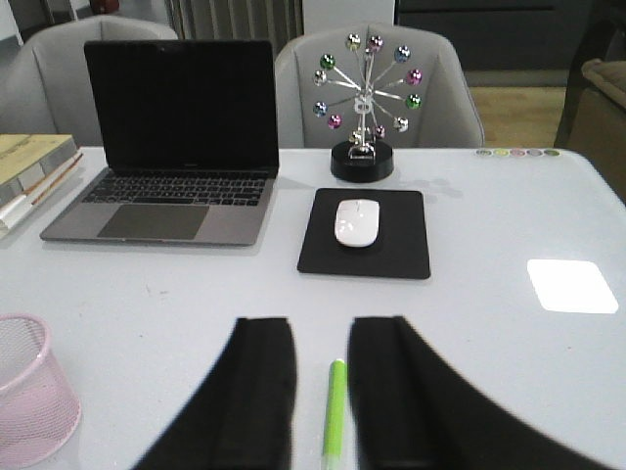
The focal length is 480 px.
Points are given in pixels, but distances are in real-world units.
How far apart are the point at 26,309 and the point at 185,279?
0.590 feet

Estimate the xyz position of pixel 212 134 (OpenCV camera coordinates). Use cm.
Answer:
(-15.9, -14.5, 78.7)

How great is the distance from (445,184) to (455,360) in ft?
1.12

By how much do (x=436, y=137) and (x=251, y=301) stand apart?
0.55 meters

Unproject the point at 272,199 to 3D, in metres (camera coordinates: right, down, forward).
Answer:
(-0.058, -0.038, 0.738)

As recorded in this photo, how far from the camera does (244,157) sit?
79.7 centimetres

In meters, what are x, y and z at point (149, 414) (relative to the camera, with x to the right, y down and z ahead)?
(-0.147, 0.174, 0.444)

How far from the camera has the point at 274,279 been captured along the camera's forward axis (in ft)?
1.93

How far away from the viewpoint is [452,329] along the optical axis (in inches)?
20.09

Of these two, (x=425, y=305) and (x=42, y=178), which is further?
(x=42, y=178)

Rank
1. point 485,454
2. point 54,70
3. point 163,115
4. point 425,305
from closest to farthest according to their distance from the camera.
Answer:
point 485,454, point 425,305, point 163,115, point 54,70

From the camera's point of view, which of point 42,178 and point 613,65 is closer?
point 42,178

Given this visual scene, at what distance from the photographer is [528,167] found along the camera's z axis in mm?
779

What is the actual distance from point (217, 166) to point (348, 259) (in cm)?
31.9

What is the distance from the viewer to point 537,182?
0.74 meters

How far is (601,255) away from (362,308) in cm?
31.2

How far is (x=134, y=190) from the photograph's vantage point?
75.9 cm

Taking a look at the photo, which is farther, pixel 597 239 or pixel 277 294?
pixel 597 239

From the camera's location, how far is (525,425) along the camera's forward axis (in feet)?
0.26

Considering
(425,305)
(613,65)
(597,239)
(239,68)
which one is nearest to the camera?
(425,305)

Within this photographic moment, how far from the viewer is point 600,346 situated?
0.48 meters

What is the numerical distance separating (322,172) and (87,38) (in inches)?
28.50

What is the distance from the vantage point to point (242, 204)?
71.3 centimetres
